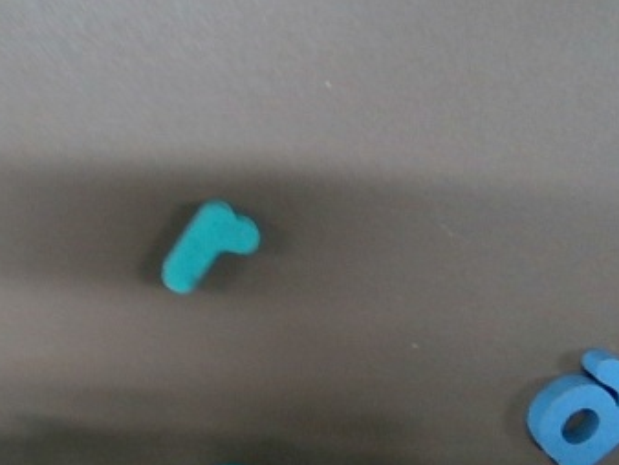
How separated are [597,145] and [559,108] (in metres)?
0.015

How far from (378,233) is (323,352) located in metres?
0.036

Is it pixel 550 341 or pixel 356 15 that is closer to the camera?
pixel 356 15

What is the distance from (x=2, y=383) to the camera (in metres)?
0.183

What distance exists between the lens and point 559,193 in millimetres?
201

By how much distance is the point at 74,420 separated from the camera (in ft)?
0.620

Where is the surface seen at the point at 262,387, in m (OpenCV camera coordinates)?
(-0.013, 0.043, 0.197)

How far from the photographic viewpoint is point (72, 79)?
0.558ft

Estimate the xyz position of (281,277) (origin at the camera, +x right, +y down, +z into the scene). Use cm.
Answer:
(-0.8, 1.2, 19.1)

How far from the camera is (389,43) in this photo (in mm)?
184

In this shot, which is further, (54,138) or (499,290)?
(499,290)

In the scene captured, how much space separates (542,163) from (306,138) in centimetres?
6.4

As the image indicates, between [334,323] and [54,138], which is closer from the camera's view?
[54,138]

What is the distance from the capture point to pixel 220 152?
0.181 metres

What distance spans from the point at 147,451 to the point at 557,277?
12.3cm

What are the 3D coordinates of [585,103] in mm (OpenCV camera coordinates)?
(71, -34, 197)

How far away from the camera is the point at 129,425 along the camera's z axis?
192mm

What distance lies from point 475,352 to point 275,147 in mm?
81

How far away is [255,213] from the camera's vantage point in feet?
0.611

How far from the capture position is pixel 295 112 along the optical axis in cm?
18.3

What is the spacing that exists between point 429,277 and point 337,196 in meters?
0.034
